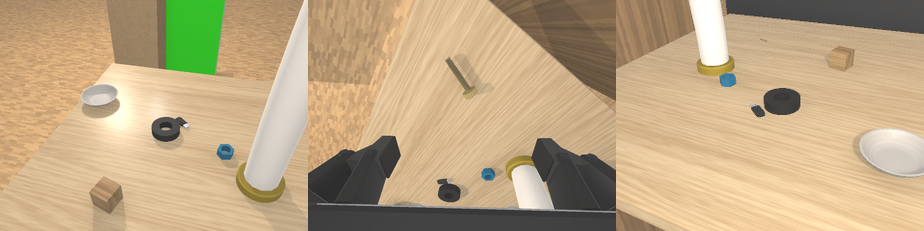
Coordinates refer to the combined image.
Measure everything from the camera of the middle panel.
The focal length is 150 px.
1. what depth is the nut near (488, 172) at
40.3 centimeters
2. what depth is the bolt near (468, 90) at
28.0 centimeters
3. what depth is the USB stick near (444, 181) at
44.7 centimeters
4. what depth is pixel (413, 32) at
25.4 centimeters
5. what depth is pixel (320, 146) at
163.9 centimeters
